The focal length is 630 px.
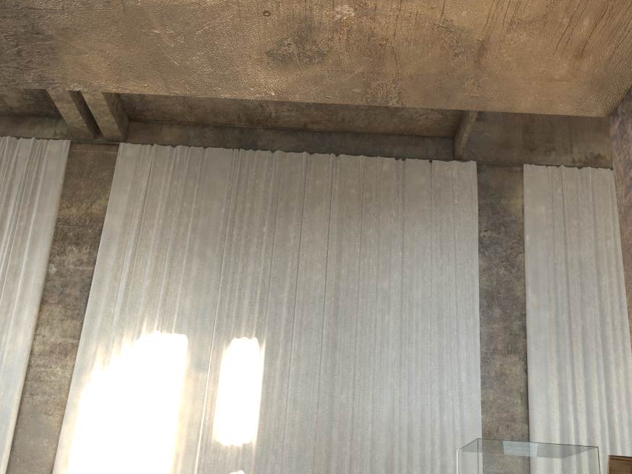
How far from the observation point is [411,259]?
12.8m

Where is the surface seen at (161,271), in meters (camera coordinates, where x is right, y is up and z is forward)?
(-3.12, -0.70, 12.68)

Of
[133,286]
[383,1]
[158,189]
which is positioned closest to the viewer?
[383,1]

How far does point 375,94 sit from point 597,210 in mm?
10200

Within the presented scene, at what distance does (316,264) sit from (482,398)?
13.6ft

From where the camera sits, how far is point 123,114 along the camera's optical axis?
14.1 meters

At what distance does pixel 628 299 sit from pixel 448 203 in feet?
30.9

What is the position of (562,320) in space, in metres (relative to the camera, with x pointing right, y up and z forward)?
(4.77, -1.62, 12.21)

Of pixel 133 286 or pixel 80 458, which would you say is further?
pixel 133 286

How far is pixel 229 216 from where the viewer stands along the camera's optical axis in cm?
1316

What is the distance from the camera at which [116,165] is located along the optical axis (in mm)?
13735

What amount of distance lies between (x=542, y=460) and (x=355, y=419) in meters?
47.4

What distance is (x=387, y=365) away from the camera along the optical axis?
1184cm

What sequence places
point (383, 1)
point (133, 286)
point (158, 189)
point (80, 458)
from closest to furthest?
point (383, 1) < point (80, 458) < point (133, 286) < point (158, 189)

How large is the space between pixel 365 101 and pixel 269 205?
28.5 feet

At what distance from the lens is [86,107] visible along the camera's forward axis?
13744 mm

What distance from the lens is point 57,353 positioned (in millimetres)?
12041

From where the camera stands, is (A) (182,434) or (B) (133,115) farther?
(B) (133,115)

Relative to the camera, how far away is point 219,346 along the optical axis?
39.4 feet

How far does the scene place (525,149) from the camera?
14162 mm

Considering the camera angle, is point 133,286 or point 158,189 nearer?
point 133,286

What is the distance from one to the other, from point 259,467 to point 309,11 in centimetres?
886

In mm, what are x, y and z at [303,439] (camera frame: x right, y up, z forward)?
(-226, -3693, 11169)
